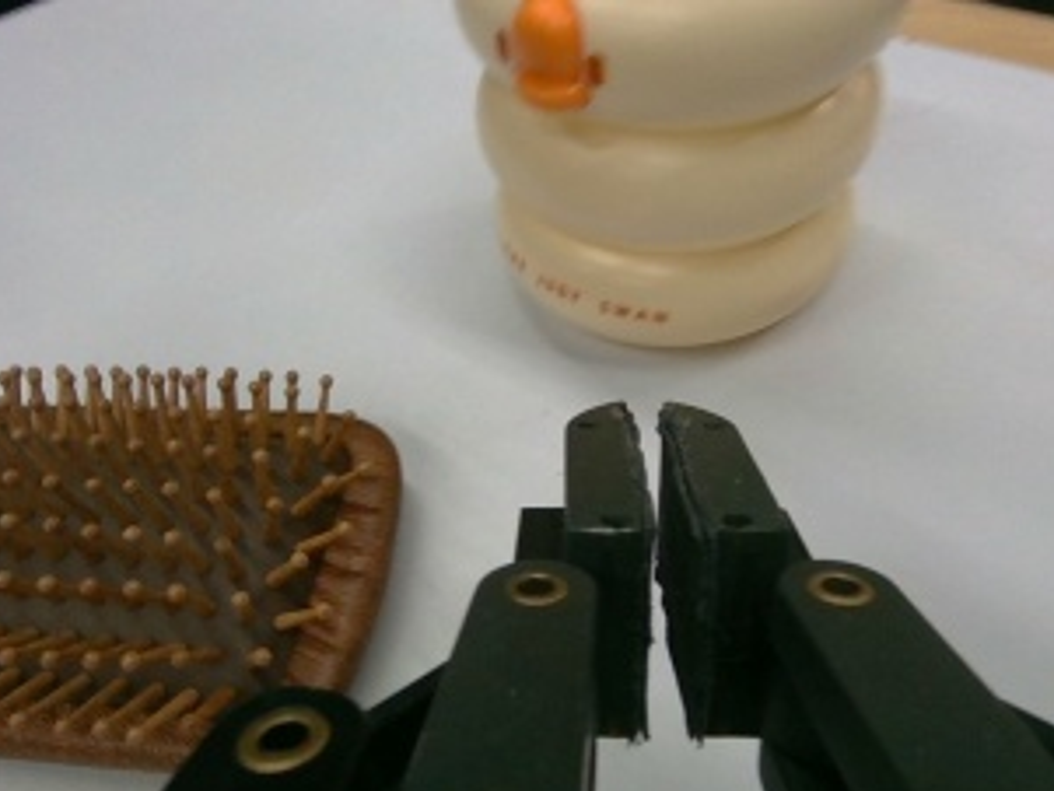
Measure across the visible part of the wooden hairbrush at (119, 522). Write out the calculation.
True size ~ 8.6 cm
Endpoints: (119, 369), (119, 764)
Apparent size = 764 - 369 = 395 px
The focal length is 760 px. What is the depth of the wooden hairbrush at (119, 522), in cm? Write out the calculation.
Distance from the camera = focal length * true size / apparent size = 760 * 8.6 / 395 = 16.5 cm
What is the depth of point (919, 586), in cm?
16.3
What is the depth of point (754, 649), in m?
0.08
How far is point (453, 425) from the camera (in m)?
0.20
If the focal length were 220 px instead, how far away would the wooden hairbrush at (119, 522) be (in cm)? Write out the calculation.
Distance from the camera = focal length * true size / apparent size = 220 * 8.6 / 395 = 4.8 cm
